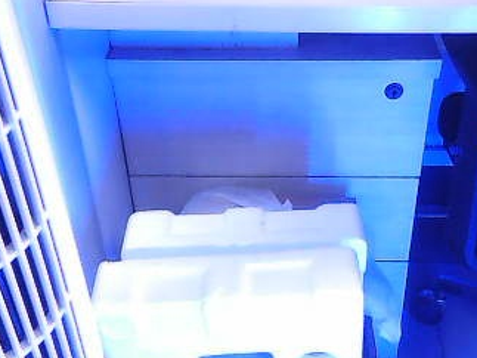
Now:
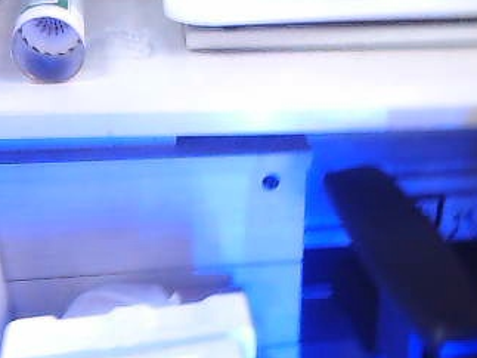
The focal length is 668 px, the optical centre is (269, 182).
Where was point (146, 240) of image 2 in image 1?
[263, 144]
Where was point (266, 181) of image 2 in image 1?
[389, 89]
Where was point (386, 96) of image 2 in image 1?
out of view
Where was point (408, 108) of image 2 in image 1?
out of view
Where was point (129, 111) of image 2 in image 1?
[254, 3]
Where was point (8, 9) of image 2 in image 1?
out of view
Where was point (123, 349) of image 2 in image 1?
[237, 248]
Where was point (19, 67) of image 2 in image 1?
out of view
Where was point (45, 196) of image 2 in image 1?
[166, 93]
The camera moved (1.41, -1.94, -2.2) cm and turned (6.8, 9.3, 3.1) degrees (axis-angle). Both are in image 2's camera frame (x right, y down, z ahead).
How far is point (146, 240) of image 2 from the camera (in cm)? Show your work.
Match in image 1: (263, 144)
Lens distortion: small
With the camera's turn undone = (263, 144) rotated by (-6.8, -9.3, -3.1) degrees = (153, 227)
Shift in y = 227 − 240 = -13 px
Pixels from centre = 227 − 182 = 45 px
Depth = (focal length × move down − pixels from centre × move ahead) ÷ shift = (668 × (-1.94) − 45 × (-2.2)) ÷ (-13) = (-1295.92 − (-99)) ÷ (-13) = -1196.92 ÷ (-13) = 92.1 cm
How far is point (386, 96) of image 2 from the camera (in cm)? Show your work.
Match in image 1: out of view, so can't triangulate
Depth by eye ≈ 70.0 cm
